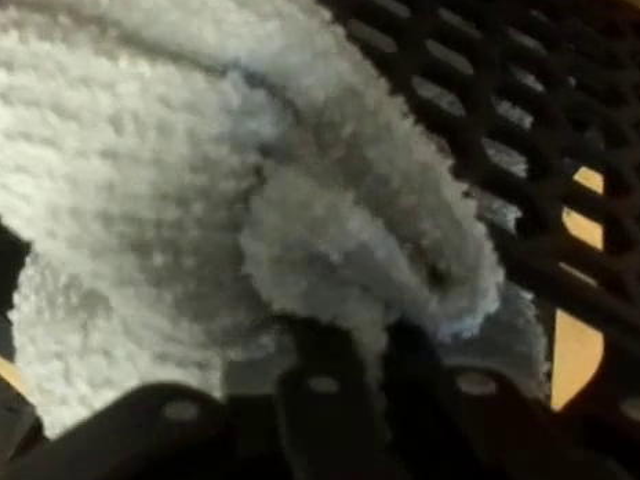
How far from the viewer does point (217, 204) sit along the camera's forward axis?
14.7 cm

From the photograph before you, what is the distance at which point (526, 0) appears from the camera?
247 mm

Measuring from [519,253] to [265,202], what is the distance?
50mm

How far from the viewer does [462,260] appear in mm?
155

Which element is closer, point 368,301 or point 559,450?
point 559,450

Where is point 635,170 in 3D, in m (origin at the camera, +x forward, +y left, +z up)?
(0.210, -0.060, 0.014)

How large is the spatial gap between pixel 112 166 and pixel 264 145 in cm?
2.2

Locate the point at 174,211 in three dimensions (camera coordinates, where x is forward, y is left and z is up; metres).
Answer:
(0.146, 0.021, 0.004)

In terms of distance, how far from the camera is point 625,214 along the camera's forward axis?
19.8cm

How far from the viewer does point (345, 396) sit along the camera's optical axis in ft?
0.412

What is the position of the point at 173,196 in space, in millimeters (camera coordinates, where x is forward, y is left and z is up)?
(145, 21, 6)

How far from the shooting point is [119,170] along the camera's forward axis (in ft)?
0.469

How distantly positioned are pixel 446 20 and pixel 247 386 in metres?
0.111

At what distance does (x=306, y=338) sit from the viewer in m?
0.145

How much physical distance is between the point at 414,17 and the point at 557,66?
34 mm

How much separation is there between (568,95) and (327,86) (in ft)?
0.274

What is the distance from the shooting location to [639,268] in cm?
18.7

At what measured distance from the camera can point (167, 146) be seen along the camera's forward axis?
0.470ft

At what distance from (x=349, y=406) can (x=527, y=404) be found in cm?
2.2
